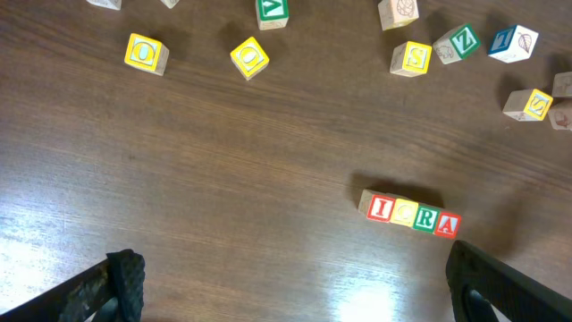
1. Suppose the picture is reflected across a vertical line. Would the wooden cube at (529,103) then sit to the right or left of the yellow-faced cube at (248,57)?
left
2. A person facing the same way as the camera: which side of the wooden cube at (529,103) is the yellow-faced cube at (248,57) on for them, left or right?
left
